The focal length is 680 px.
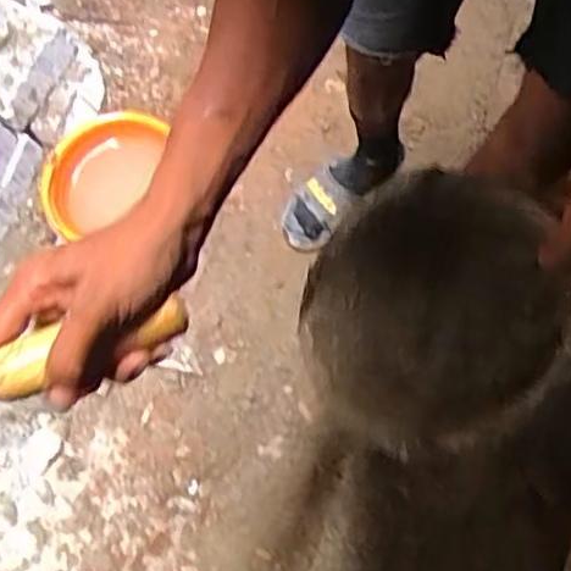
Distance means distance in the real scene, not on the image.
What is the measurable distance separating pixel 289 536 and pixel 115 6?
1162mm

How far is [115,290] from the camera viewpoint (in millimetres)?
363

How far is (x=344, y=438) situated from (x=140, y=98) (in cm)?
78.4

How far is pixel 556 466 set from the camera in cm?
104.3

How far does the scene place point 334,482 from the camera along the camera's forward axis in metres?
1.129

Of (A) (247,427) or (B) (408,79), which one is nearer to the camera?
(B) (408,79)

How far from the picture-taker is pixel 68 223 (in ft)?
3.866

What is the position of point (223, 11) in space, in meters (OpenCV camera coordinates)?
(-0.039, -0.175, 0.432)

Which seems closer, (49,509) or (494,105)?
(49,509)

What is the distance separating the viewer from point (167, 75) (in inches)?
55.58

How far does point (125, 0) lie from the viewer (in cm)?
151.2

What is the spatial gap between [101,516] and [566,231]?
0.933 metres

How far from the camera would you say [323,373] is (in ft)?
2.154

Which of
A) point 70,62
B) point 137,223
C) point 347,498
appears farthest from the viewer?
point 70,62

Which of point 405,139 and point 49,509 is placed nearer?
point 49,509

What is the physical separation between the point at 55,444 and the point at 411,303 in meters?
0.743

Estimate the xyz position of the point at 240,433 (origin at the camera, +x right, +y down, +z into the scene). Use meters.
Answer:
(-0.079, 0.262, 1.210)

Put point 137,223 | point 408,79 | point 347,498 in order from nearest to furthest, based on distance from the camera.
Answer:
point 137,223 → point 408,79 → point 347,498

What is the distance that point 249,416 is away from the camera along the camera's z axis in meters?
1.215

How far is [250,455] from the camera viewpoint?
1186 millimetres

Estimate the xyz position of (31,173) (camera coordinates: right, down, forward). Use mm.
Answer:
(-497, -218, 1329)

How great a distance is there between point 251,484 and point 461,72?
2.916 ft

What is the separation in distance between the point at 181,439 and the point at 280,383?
0.654 feet
